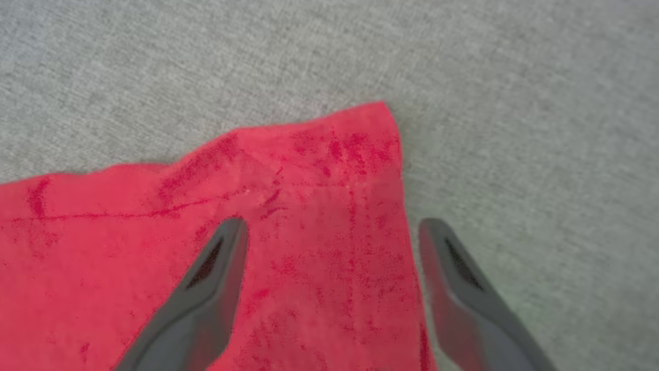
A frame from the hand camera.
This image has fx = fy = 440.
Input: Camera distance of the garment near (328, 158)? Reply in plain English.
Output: Depth: 12.5 cm.
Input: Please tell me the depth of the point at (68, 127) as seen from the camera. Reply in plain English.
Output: The camera is 13.1 cm from the point at (68, 127).
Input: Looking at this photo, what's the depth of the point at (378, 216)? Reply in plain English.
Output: 12.5 cm, roughly.
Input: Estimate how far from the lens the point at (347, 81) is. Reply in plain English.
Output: 13.2 cm.
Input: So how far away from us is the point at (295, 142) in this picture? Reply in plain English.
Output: Approximately 12.3 cm.
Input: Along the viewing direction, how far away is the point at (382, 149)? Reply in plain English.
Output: 12.5 cm from the camera.
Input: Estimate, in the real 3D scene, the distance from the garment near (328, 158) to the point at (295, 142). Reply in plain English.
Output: approx 1.0 cm
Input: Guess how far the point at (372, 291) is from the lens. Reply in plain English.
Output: Depth: 12.2 cm.
